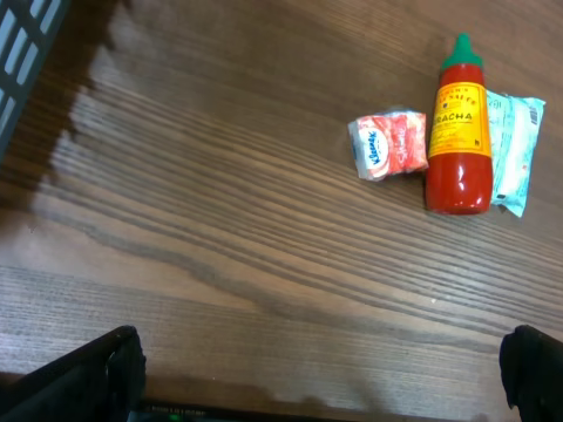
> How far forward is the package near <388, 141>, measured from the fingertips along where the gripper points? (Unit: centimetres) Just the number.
26.1
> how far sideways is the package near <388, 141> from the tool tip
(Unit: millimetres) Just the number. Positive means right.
+55
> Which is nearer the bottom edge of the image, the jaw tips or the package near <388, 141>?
the jaw tips
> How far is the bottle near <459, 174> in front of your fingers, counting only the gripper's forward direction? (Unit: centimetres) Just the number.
24.6
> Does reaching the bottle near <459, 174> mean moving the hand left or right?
right
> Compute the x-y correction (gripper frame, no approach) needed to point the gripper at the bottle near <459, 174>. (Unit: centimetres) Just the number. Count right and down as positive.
+11.6, +4.5
